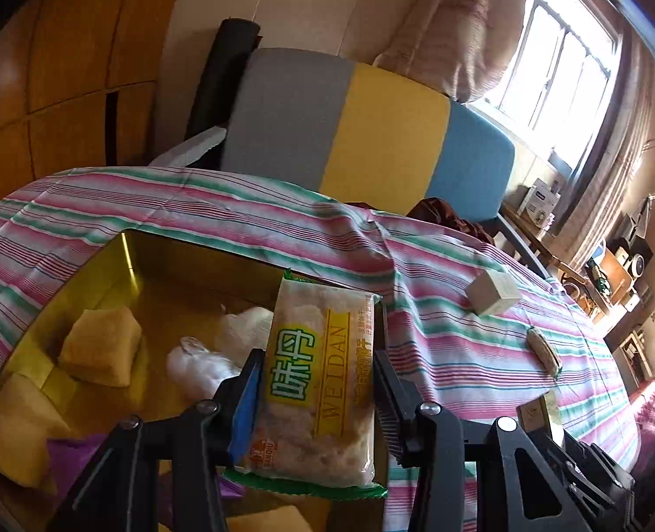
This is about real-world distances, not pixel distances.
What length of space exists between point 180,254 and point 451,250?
0.422 metres

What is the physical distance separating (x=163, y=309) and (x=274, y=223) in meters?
0.208

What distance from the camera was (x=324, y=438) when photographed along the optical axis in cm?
8.4

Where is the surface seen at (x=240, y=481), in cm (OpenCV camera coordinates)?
(-3.2, 7.9, 7.2)

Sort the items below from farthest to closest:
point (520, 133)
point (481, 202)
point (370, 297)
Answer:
point (520, 133)
point (481, 202)
point (370, 297)

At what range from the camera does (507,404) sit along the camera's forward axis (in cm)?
23.9

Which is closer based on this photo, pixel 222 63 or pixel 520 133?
pixel 222 63

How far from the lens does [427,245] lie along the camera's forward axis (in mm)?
438

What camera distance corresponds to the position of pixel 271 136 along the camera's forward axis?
0.840 meters

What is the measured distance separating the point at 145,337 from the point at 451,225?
73.8 cm

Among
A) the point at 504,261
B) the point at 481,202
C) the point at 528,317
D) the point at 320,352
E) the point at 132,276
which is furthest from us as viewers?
the point at 481,202

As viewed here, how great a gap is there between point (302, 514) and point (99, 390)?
0.183 meters

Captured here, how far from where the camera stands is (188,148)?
60.9 centimetres

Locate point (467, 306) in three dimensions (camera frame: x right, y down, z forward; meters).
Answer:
(0.213, 0.058, 0.366)

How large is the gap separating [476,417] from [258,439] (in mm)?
245

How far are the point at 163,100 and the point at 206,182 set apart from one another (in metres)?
1.019

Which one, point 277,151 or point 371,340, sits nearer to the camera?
point 371,340

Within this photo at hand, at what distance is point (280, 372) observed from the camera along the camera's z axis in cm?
10.0

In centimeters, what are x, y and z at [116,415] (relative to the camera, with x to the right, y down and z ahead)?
(-15.9, 11.0, 13.1)

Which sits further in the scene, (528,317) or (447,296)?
(528,317)

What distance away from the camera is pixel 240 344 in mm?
180

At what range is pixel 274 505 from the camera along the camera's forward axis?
0.344 feet

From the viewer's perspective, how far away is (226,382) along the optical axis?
3.36 inches
